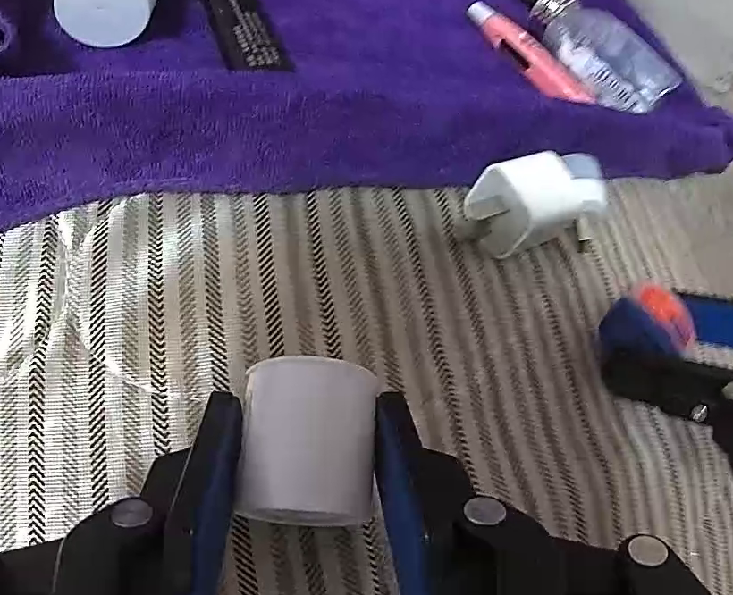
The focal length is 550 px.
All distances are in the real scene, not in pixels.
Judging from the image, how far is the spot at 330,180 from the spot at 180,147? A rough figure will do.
About 5 cm.
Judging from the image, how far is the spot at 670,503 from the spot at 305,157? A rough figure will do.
About 17 cm.
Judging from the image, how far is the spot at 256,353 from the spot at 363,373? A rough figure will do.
About 4 cm.
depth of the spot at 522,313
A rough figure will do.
About 18 cm.
